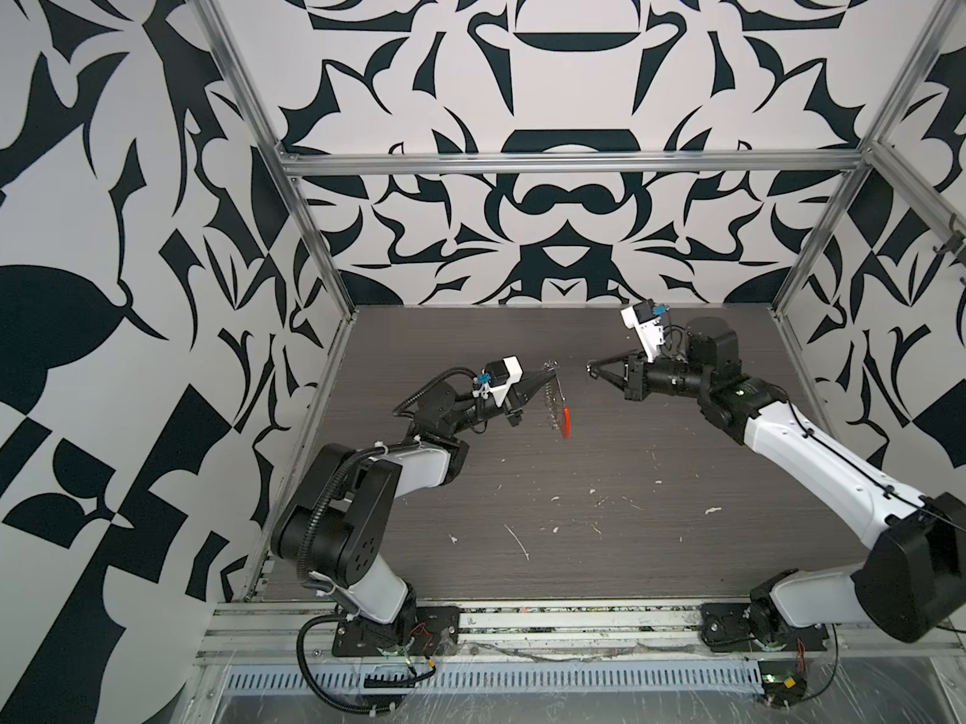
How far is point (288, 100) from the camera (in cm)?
87.5
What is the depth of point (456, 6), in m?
0.76
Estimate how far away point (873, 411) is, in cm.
94.5
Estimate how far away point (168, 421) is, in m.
0.68
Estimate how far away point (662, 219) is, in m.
1.09
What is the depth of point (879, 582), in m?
0.44
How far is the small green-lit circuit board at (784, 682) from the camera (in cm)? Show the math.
Edges: (761, 682), (806, 682)
Actual size: about 6.8 cm
Apparent size = 806 - 761 = 45 px
Focal length: about 460 px
Distance = focal length * actual size / apparent size = 460 * 6.8 / 45 = 69.5 cm
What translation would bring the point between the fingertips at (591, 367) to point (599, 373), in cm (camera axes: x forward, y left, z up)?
-1.1, -1.3, -1.1
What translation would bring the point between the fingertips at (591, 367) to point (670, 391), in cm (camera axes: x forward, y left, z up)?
-7.9, -11.0, -3.5
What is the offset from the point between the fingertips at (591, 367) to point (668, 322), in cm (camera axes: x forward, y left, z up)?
-7.8, -10.7, 6.9
